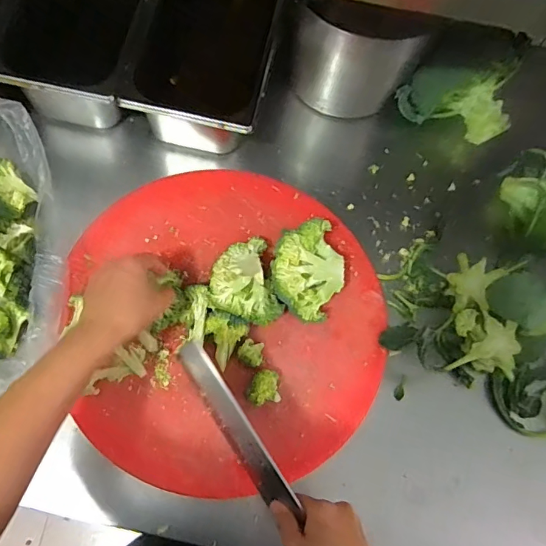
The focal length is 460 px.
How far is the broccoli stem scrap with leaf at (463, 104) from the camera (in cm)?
62.3
